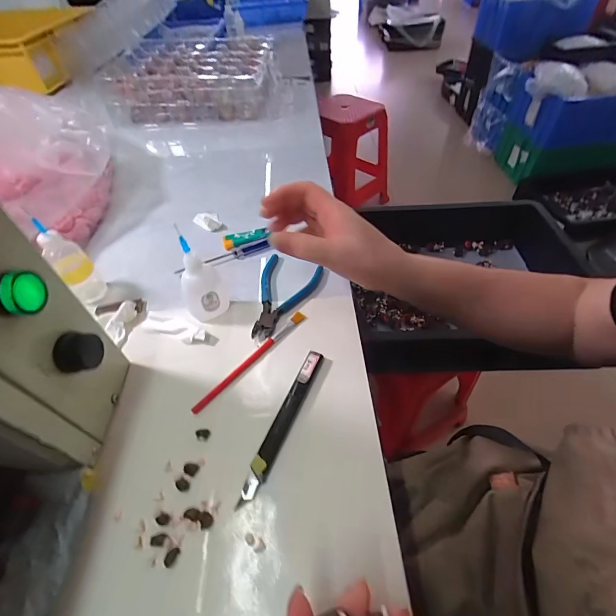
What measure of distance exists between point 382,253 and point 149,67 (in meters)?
0.775

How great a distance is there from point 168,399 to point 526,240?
894 millimetres

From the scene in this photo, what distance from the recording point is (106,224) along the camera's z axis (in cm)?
50.7

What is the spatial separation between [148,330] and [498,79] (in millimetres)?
2266

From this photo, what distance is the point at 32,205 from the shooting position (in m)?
0.430

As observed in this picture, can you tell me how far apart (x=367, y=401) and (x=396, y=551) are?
11.2 cm

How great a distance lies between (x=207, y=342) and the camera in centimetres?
35.1

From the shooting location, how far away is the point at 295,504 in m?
0.249

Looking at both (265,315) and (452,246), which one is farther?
(452,246)

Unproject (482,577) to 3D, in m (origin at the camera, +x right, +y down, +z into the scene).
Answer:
(0.150, 0.231, 0.285)

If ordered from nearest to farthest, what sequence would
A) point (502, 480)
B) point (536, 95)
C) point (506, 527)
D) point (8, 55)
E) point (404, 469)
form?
point (506, 527) → point (502, 480) → point (404, 469) → point (8, 55) → point (536, 95)

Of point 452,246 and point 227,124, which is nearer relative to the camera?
point 227,124

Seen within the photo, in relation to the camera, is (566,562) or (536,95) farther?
(536,95)

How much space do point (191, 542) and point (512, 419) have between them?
882 mm

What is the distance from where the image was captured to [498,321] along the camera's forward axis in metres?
0.332

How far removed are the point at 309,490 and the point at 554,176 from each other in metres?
2.025

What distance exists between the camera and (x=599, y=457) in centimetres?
21.0

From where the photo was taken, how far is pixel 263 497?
0.252 meters

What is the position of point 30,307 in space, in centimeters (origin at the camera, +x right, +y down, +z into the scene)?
(-17.1, 0.0, 20.5)

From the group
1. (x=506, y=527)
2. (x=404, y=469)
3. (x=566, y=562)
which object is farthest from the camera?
(x=404, y=469)

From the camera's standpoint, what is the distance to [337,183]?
1820 mm

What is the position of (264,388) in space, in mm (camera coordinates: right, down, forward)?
(-40, 74, 308)

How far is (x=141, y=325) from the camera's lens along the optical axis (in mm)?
366
